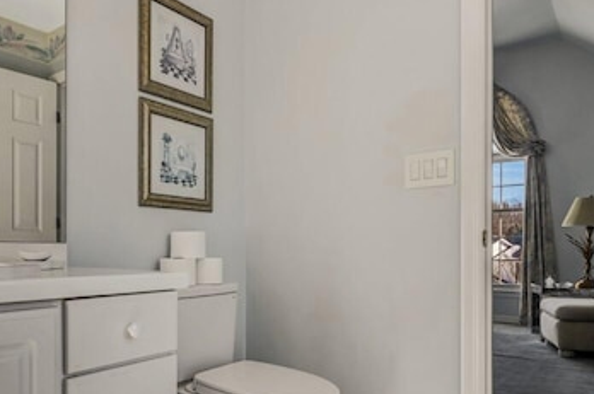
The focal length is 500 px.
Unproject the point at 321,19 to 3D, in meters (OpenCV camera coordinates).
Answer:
(0.09, -0.74, 2.19)

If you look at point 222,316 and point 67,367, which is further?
point 222,316

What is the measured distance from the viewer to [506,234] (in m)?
6.36

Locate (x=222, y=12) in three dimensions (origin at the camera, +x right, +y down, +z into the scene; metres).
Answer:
(-0.35, -0.84, 2.32)

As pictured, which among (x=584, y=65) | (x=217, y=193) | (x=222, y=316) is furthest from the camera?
(x=584, y=65)

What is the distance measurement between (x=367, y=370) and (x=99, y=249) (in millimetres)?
1117

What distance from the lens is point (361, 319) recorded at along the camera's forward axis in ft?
6.59

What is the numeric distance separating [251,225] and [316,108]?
61 centimetres

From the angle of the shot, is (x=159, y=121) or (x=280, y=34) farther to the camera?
(x=280, y=34)

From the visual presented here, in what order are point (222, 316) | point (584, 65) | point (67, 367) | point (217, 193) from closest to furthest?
point (67, 367)
point (222, 316)
point (217, 193)
point (584, 65)

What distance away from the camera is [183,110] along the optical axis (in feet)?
6.77

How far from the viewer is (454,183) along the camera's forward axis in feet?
6.05

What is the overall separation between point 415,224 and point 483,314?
38 cm

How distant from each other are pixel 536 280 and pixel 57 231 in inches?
220

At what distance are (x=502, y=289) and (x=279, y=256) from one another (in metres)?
4.59

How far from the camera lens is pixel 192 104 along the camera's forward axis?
2098 mm

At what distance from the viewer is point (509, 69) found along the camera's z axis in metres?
6.47

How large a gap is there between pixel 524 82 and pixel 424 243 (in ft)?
17.1

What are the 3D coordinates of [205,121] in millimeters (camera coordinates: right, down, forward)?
(-405, -323, 2166)

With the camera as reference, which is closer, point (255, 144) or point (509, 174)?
point (255, 144)

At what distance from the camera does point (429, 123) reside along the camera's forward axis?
75.3 inches

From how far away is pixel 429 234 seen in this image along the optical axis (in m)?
1.89

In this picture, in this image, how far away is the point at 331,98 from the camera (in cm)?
215
